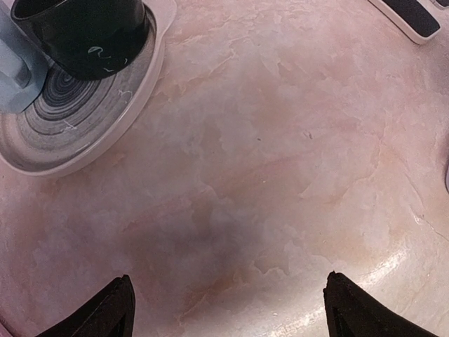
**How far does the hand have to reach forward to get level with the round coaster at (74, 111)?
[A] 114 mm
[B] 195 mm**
[A]

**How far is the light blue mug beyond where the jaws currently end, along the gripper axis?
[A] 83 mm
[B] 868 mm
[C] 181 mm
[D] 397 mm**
[A]

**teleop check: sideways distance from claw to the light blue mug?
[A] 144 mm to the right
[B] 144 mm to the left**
[B]

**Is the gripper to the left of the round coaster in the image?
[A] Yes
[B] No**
[B]

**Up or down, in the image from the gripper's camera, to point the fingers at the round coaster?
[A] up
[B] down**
[A]

